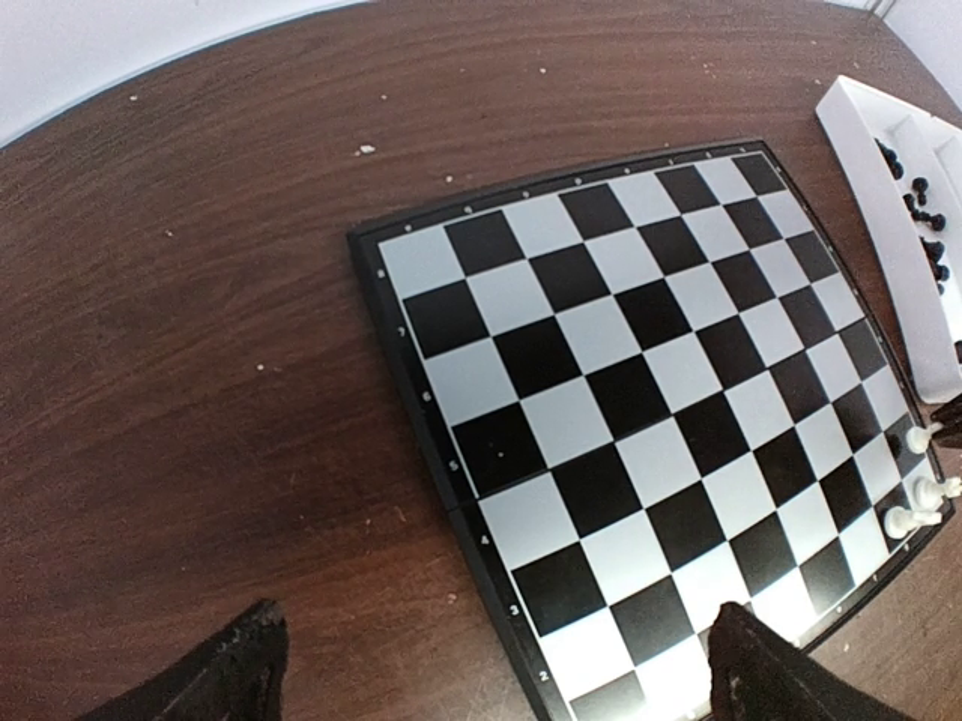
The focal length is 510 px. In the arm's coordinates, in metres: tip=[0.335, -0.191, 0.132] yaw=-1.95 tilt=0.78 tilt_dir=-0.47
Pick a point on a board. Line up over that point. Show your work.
Board: at (653, 386)
Spot straight below the gripper: (477, 595)
Gap right in the image ~ 0.079 m
Gap up in the image ~ 0.091 m
Image right, in the arm's axes = (cos(yaw), sin(yaw)) = (cos(-1.95), sin(-1.95)) = (-0.370, -0.929)
Image up, in the arm's axes = (-sin(yaw), cos(yaw)) = (0.929, -0.370)
Move = gap right * image right + gap up * image up = 0.079 * (-0.370, -0.929) + 0.091 * (0.929, -0.370) = (0.055, -0.107) m
New position = tip + move = (0.335, -0.191) + (0.055, -0.107) = (0.390, -0.298) m
Length of the move = sqrt(0.055**2 + (-0.107)**2) = 0.120 m
Lined up to begin with (within 0.02 m)? 0.120 >= 0.02, so no
